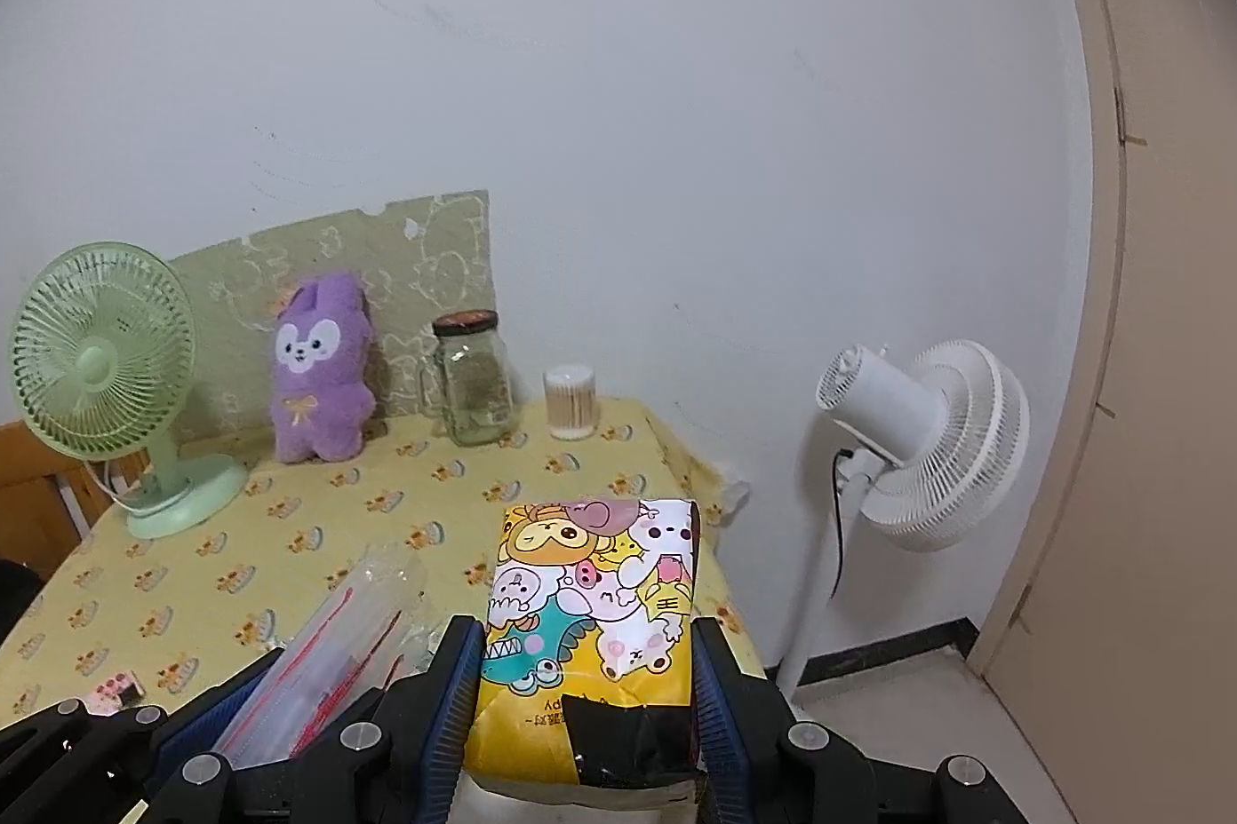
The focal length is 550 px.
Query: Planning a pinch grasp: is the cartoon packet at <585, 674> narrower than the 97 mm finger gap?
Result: Yes
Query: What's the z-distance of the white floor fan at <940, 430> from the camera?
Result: 562 mm
